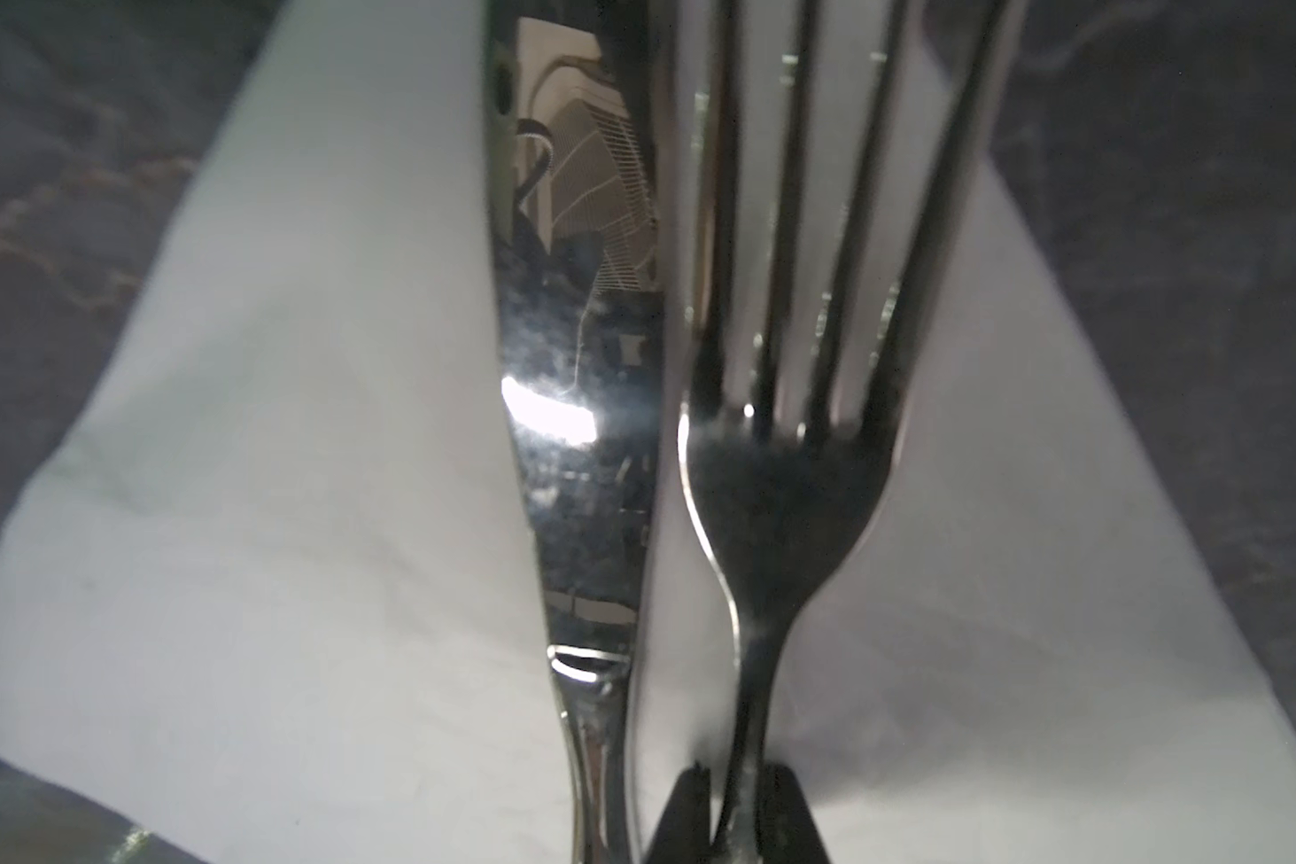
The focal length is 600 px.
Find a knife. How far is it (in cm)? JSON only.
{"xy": [584, 430], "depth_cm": 6.3}
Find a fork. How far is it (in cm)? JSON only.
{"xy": [786, 502], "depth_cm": 6.6}
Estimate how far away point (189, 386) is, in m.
0.07
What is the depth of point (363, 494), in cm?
7.4
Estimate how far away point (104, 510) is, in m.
0.08
